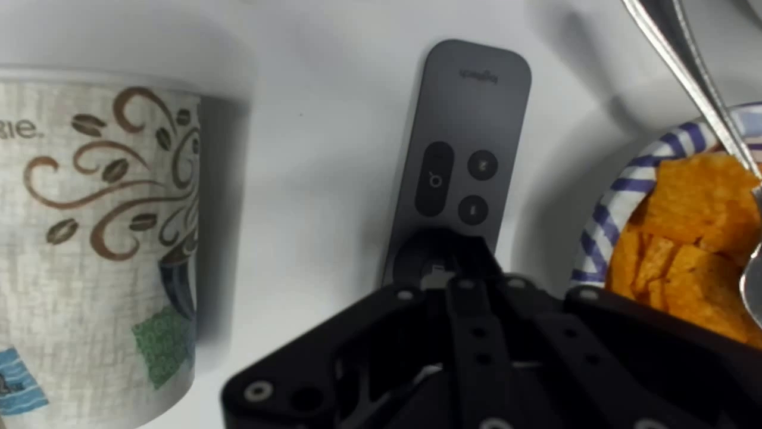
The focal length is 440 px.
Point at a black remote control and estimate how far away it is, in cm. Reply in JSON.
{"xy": [470, 112], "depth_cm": 18.5}
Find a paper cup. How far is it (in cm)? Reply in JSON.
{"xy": [102, 238], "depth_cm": 12.6}
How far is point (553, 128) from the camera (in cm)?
19.4
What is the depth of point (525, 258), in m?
0.199
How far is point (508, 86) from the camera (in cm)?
18.5
